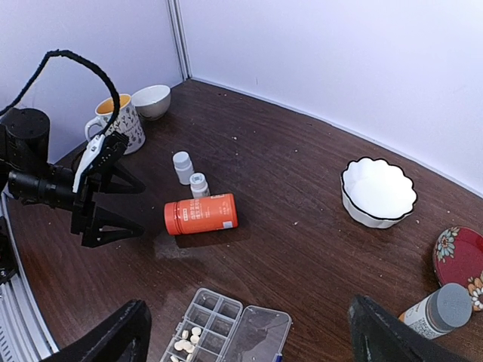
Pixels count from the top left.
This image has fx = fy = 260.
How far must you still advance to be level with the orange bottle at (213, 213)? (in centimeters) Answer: 25.6cm
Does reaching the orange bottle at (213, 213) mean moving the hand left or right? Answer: left
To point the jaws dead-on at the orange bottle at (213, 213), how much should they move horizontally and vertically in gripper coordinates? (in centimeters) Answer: 4.8cm to the left / 10.7cm down
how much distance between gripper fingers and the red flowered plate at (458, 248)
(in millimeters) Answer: 435mm
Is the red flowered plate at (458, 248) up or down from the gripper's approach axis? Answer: down
